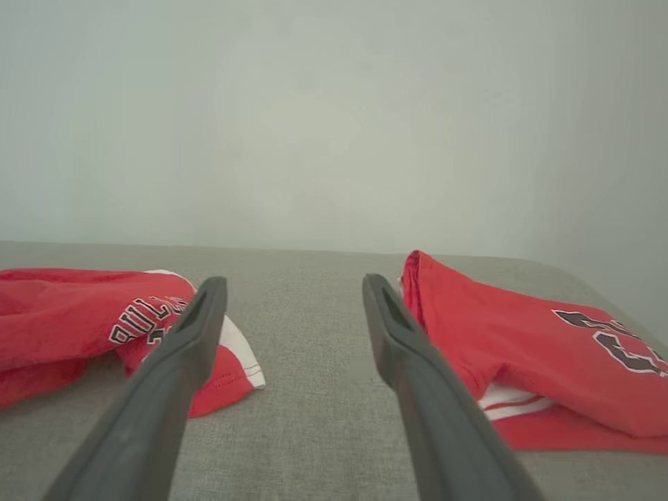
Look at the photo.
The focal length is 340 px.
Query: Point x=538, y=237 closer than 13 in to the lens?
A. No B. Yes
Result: A. No
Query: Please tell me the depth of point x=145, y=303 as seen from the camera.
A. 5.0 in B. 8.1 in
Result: B. 8.1 in
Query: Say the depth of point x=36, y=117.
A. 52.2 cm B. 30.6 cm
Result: A. 52.2 cm
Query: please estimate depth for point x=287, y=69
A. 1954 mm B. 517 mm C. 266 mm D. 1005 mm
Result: B. 517 mm
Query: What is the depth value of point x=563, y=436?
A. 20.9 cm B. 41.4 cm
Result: A. 20.9 cm
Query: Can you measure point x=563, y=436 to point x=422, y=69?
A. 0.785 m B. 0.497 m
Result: B. 0.497 m
